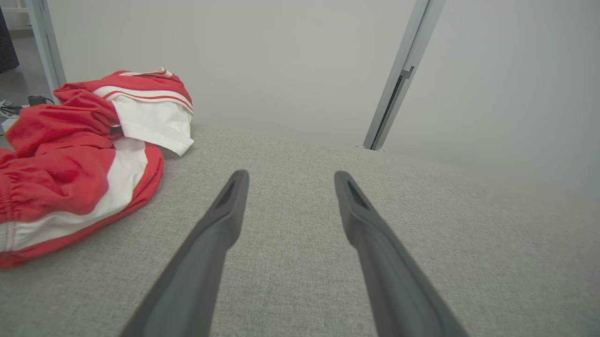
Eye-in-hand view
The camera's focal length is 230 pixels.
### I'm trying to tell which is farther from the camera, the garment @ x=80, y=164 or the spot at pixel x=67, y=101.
The spot at pixel x=67, y=101, by depth.

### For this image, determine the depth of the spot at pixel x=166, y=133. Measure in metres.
I'd say 0.294 metres.

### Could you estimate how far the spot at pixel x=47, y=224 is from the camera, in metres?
About 0.147 metres from the camera.

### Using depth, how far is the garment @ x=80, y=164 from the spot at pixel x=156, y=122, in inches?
approx 4.7 inches

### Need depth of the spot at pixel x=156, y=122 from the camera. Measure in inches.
About 11.4 inches from the camera.

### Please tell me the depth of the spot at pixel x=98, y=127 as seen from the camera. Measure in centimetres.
Maybe 25.7 centimetres.

